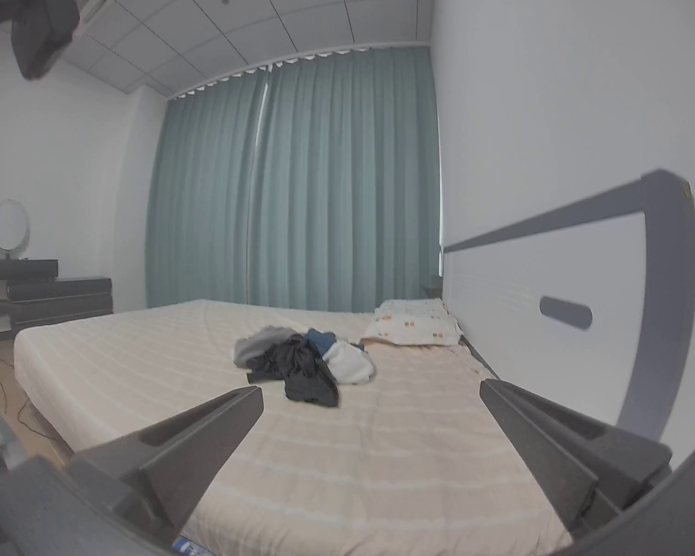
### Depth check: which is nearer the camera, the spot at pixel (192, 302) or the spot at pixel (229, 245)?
spot at pixel (192, 302)

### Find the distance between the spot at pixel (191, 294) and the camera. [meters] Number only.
2.35

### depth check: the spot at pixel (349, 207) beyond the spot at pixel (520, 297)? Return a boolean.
true

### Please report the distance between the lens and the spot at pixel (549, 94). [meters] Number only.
0.30

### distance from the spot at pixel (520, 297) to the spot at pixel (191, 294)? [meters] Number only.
2.81

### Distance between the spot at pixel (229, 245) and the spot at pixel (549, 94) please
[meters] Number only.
2.44

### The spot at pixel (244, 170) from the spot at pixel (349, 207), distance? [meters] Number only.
1.13

